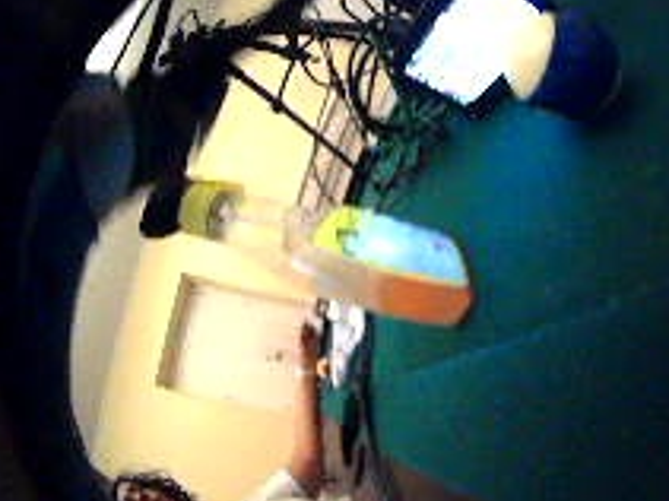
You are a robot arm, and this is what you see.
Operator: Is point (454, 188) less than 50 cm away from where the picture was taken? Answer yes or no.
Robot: yes
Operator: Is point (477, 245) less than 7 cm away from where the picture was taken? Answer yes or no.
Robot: no
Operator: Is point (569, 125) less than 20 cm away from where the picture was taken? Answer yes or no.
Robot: yes
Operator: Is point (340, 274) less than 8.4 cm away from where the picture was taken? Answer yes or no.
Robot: no
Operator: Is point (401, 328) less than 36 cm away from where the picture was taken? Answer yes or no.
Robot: yes
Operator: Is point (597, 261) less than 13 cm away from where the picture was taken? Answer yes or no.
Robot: yes
